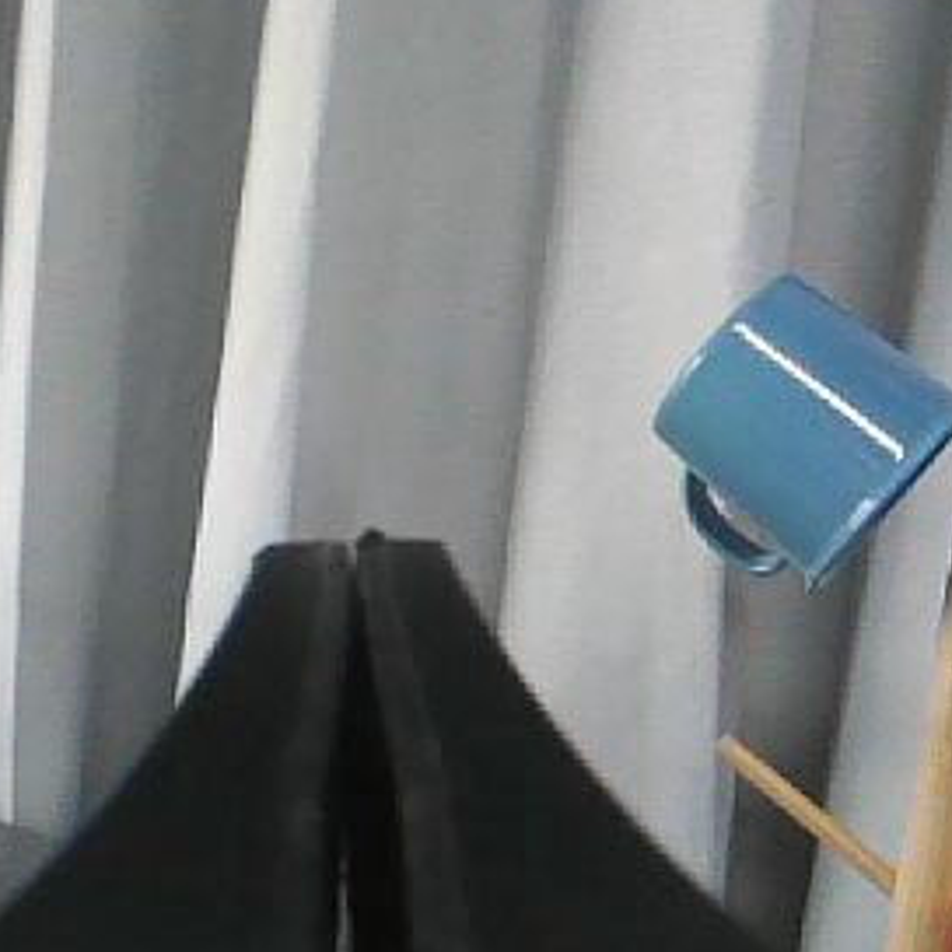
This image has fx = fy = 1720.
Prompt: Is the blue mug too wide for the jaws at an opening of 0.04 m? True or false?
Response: True

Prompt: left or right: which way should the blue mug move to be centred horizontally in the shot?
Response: Left

